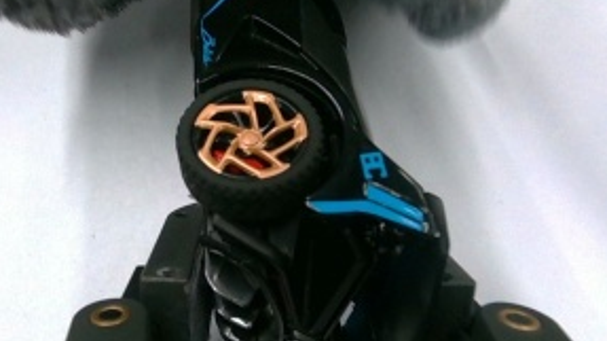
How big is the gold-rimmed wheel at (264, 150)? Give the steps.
True size ~ 2.0 cm
Endpoints: (178, 150), (324, 150)
Apparent size = 324 - 178 = 146 px
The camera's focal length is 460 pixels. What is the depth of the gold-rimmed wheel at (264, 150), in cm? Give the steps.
Depth = focal length * true size / apparent size = 460 * 2.0 / 146 = 6.3 cm
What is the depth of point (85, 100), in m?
0.157
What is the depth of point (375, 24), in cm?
17.4
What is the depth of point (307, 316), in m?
0.067
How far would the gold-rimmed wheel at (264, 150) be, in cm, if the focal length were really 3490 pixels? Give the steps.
Depth = focal length * true size / apparent size = 3490 * 2.0 / 146 = 47.8 cm
